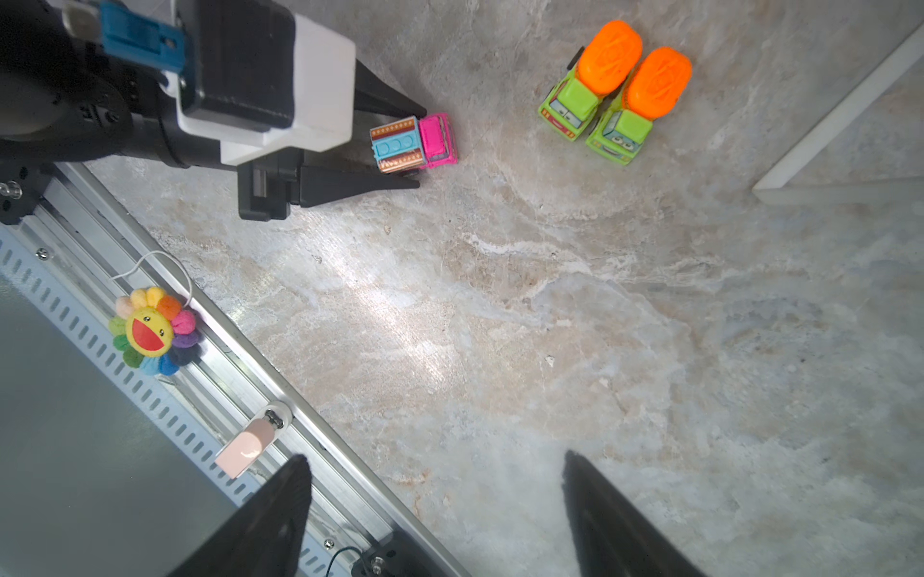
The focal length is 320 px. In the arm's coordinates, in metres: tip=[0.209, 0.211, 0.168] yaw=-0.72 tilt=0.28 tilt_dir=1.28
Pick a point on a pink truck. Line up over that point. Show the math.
Pink truck: at (414, 142)
Where the gripper would land: (459, 309)
Offset right in the picture ~ -0.026 m
Offset up in the picture ~ 0.107 m
Picture right, in the arm's axes = (cos(yaw), sin(yaw)) = (cos(-0.72), sin(-0.72)) = (0.752, -0.659)
Picture up, in the arm's axes = (-sin(yaw), cos(yaw)) = (0.659, 0.752)
Move = offset right * picture right + offset up * picture up = -0.026 * (0.752, -0.659) + 0.107 * (0.659, 0.752) = (0.051, 0.098) m
New position = tip + move = (0.209, 0.211) + (0.051, 0.098) = (0.260, 0.309) m
Distance to move = sqrt(0.051**2 + 0.098**2) = 0.110 m
Lined up already (within 0.02 m)? 0.110 >= 0.02, so no
